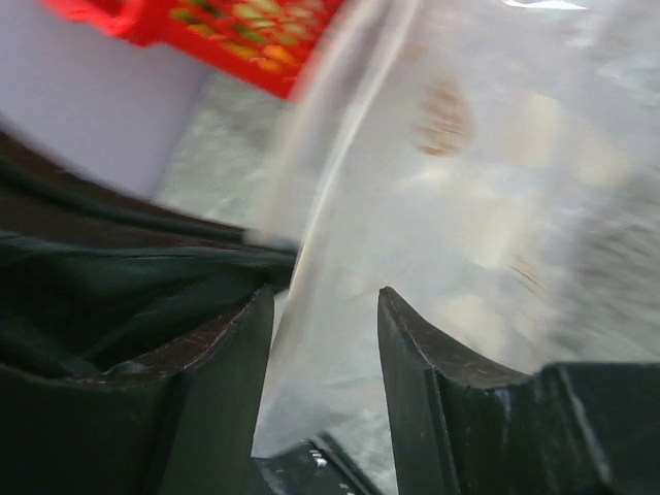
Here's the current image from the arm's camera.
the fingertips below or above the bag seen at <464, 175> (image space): Below.
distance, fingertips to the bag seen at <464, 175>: 27.6 centimetres.
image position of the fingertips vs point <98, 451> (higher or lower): Higher.
